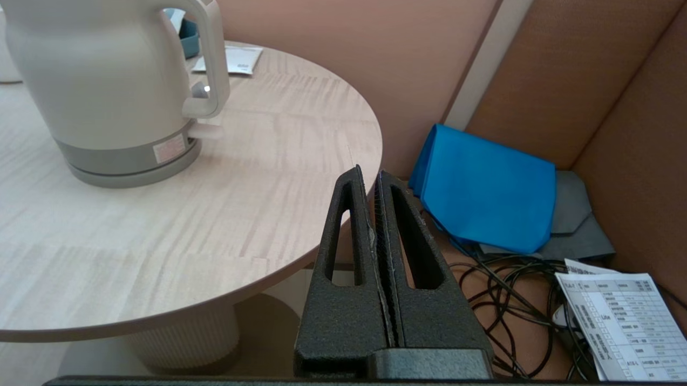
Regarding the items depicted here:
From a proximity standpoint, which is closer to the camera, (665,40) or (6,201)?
(6,201)

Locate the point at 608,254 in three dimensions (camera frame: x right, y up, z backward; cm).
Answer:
(58.6, -13.6, -75.7)

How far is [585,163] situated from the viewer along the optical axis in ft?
2.743

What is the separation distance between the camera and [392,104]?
822 millimetres

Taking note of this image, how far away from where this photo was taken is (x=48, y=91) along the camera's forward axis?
0.977 feet

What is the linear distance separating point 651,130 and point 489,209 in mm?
340

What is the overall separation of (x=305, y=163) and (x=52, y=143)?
11.59 inches

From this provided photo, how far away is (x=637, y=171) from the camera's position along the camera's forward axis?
698mm

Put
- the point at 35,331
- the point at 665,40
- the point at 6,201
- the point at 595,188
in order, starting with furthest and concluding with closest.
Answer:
the point at 595,188 → the point at 665,40 → the point at 6,201 → the point at 35,331

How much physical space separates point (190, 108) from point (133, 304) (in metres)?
0.197

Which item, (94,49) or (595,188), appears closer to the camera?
(94,49)

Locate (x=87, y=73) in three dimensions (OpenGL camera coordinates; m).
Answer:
(-0.216, 0.101, -0.291)

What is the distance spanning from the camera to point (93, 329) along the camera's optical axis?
26.5cm

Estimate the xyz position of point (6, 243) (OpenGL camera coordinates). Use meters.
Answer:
(-0.298, -0.045, -0.306)

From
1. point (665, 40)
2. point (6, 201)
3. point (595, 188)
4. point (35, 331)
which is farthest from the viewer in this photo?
point (595, 188)

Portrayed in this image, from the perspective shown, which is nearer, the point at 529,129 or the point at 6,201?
the point at 6,201

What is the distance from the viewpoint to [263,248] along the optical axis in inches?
13.12

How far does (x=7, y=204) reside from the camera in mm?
335

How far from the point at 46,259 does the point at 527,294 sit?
29.80 inches

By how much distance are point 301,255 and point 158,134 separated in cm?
19.1

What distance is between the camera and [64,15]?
0.877 feet

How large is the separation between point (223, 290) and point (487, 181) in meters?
0.634

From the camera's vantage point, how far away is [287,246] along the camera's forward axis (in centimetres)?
33.8
